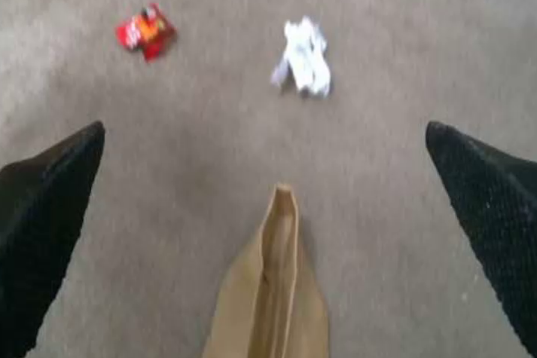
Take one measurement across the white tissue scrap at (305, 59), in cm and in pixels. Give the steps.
Physical span ≈ 9.0 cm
Edges: (298, 91), (314, 24)
Span in pixels = √((314 - 298)² + (91 - 24)²) = 69 px
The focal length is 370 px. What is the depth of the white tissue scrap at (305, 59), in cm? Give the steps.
Distance = focal length × physical span / span in pixels = 370 × 9.0 / 69 = 48.3 cm
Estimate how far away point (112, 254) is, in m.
0.353
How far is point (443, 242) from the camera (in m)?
0.348
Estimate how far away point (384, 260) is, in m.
0.343
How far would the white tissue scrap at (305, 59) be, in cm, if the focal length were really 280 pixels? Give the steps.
Distance = focal length × physical span / span in pixels = 280 × 9.0 / 69 = 36.5 cm
